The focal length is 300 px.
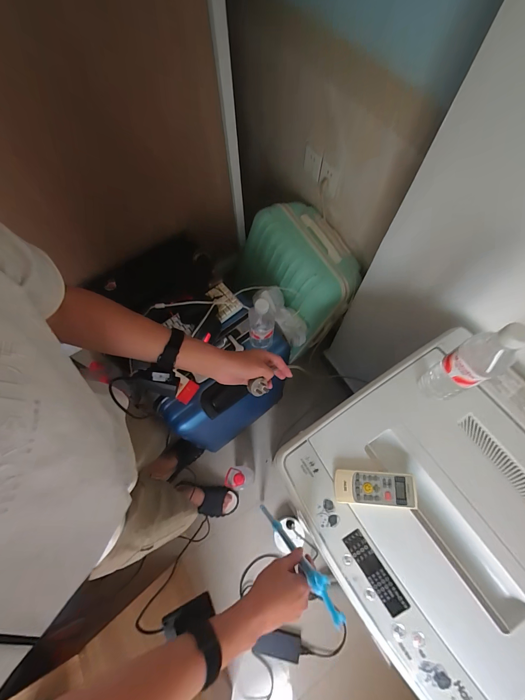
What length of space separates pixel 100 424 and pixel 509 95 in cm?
82.9

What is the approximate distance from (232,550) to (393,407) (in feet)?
3.275

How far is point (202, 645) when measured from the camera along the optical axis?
0.366 meters

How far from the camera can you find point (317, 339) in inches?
48.95

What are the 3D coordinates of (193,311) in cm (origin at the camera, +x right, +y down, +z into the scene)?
(-19.4, -10.9, 83.8)

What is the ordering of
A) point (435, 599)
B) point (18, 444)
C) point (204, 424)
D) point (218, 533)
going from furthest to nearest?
1. point (218, 533)
2. point (204, 424)
3. point (435, 599)
4. point (18, 444)

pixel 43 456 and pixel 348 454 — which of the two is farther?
pixel 348 454

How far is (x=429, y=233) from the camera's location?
777 mm

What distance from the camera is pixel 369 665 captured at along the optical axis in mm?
1286

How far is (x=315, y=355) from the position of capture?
4.716 ft

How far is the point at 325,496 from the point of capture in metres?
0.542

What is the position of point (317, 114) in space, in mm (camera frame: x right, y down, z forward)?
(158, -670, 852)

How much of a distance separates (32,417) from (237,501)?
1.233 meters

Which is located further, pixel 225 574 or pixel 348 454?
pixel 225 574

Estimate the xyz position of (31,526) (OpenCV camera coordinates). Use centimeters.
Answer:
(-20.3, 15.5, 26.3)

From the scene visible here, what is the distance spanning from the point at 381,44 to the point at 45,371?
918mm

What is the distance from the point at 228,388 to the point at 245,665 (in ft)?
3.774

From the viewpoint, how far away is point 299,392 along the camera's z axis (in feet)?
4.807

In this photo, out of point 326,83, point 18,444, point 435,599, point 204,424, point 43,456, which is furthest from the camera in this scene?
point 204,424

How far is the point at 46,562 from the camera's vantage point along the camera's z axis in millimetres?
289

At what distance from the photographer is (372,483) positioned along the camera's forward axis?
1.695 feet

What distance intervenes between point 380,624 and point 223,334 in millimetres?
717

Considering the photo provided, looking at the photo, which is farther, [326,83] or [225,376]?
[326,83]
